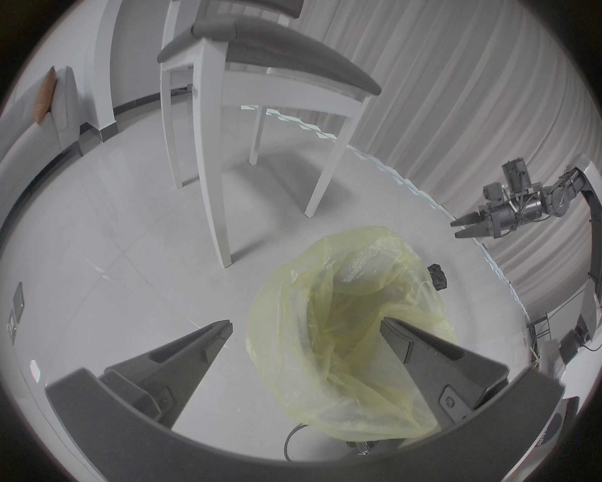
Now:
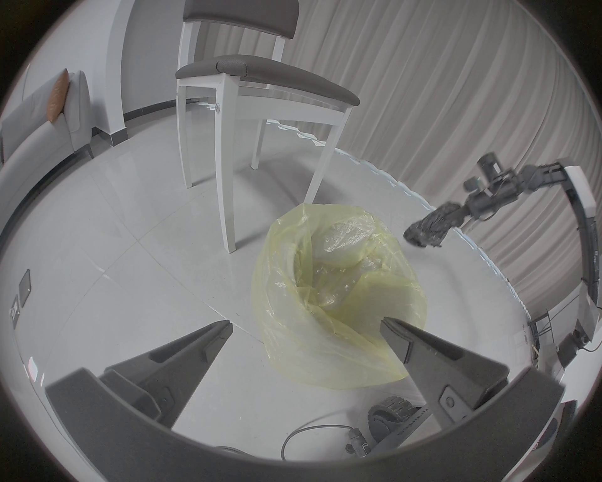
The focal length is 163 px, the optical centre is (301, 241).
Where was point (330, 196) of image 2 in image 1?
[336, 196]
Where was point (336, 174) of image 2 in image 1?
[341, 170]
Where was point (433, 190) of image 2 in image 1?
[441, 189]
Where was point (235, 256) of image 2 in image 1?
[231, 271]
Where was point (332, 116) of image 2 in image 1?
[347, 106]
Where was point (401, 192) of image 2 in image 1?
[408, 190]
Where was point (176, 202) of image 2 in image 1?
[164, 206]
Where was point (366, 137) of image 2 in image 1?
[373, 131]
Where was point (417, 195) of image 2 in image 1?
[425, 194]
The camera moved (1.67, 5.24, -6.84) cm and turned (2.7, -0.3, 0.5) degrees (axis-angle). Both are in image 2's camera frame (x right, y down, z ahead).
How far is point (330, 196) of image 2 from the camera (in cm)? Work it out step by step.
Match in image 1: (336, 196)
Lens distortion: small
With the camera's turn undone = (336, 196) rotated by (-2.7, 0.3, -0.5) degrees = (336, 204)
Shift in y = 204 - 196 = 8 px, too small to triangulate
Estimated depth ≈ 80.2 cm
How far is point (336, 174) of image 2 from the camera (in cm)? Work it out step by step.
Match in image 1: (341, 170)
Lens distortion: small
With the camera's turn undone = (341, 170) rotated by (-2.7, 0.3, -0.5) degrees = (341, 179)
Shift in x = 341 - 336 = 5 px, too small to triangulate
Estimated depth ≈ 99.9 cm
